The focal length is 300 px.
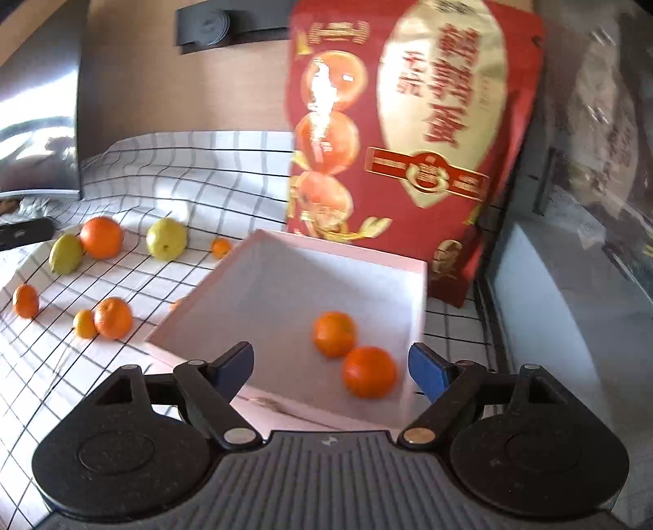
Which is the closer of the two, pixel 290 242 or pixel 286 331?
pixel 286 331

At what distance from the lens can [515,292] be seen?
0.871ft

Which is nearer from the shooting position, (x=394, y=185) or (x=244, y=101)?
(x=394, y=185)

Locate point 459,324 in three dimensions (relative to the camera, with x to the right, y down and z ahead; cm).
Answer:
(15.1, 5.9, 33.0)

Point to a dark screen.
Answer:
(36, 122)

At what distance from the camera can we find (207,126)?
42.4cm

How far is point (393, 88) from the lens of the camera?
0.244m

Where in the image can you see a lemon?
(66, 253)

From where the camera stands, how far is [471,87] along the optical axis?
21.7 centimetres

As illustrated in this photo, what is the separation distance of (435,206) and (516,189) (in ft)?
0.368

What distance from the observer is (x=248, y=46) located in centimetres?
33.8

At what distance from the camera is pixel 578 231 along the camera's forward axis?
239 millimetres

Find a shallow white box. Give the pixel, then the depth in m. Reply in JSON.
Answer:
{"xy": [338, 255], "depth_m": 0.332}

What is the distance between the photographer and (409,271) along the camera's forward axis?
31.6cm

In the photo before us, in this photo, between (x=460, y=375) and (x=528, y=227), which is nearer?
(x=460, y=375)

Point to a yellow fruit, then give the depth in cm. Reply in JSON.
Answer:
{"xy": [167, 239], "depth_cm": 37.6}

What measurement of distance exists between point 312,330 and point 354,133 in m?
0.205

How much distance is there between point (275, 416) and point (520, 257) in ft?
0.874

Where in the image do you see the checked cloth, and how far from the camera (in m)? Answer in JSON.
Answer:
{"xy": [204, 171], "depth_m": 0.456}

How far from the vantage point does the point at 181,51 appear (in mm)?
353

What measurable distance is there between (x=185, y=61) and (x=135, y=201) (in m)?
0.259

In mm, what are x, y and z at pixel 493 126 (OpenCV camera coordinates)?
(149, -135, 227)
